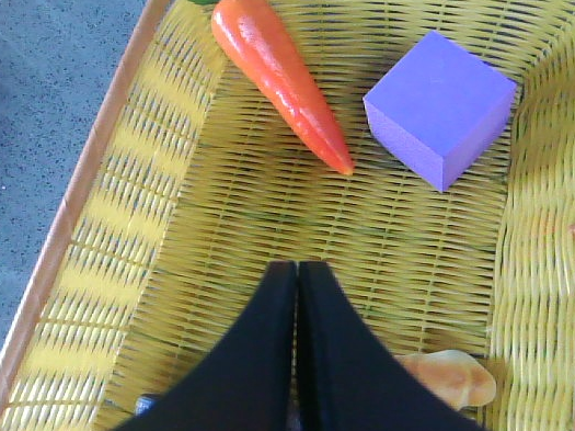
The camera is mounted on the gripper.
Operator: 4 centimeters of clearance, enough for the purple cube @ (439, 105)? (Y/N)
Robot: N.
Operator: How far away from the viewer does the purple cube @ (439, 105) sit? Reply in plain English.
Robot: The distance between the lens and the purple cube @ (439, 105) is 300 millimeters.
